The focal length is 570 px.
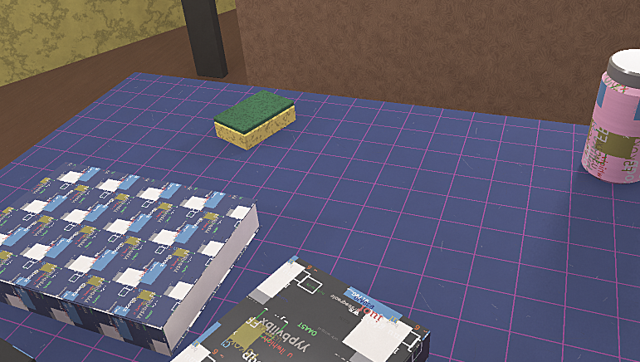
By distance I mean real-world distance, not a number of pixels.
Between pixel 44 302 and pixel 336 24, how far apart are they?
0.778 m

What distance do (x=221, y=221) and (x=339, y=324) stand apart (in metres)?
0.163

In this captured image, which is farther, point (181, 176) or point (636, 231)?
point (181, 176)

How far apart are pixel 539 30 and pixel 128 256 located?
0.779 m

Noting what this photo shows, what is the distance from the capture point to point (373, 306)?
1.376 feet

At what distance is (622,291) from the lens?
45.9 centimetres

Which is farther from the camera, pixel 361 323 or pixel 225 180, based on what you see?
pixel 225 180

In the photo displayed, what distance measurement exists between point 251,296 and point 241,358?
0.056 metres

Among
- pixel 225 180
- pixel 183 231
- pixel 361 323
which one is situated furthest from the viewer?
pixel 225 180

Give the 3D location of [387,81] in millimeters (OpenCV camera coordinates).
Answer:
(132, -195, 1115)

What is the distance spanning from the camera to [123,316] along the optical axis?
0.432m

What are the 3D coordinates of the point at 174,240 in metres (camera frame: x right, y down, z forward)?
(-0.128, 0.052, 0.498)

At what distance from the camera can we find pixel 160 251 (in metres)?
0.487

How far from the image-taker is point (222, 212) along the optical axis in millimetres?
525

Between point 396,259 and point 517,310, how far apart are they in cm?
11.0

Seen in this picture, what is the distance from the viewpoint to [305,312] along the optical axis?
0.420 m

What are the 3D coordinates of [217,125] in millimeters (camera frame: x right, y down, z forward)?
(-124, -66, 682)

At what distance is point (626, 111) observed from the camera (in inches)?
20.42

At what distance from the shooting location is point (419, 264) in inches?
19.67

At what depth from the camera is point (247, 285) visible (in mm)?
494

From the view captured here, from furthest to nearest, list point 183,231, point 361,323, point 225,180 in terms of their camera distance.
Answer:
point 225,180
point 183,231
point 361,323

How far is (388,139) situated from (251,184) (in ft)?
0.562
